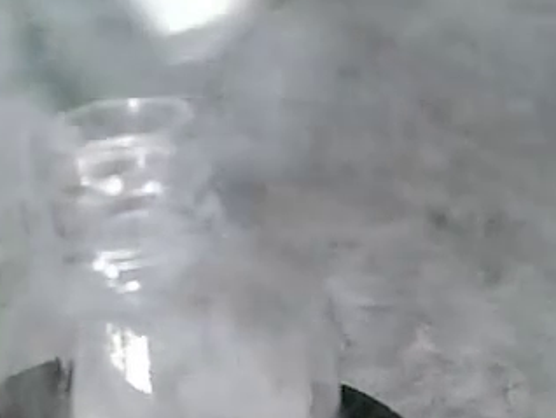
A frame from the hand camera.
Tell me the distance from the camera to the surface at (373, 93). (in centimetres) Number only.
13.9
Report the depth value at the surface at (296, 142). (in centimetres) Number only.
14.3
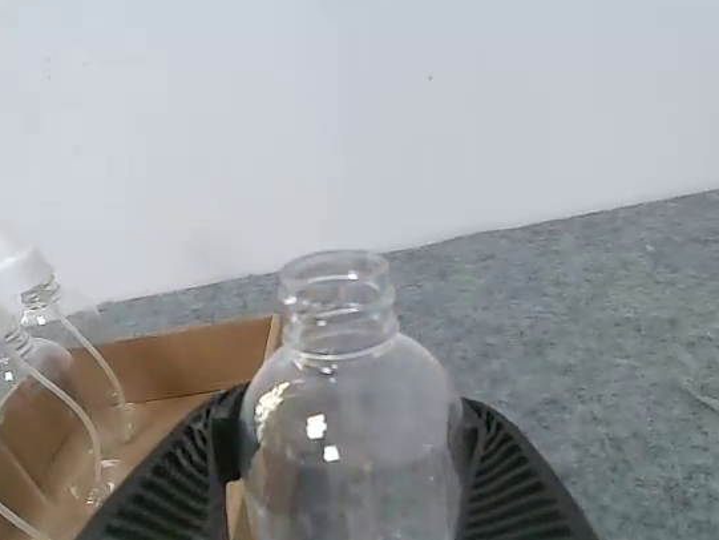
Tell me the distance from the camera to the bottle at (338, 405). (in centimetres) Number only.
10.7
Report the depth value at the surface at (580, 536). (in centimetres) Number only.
8.1
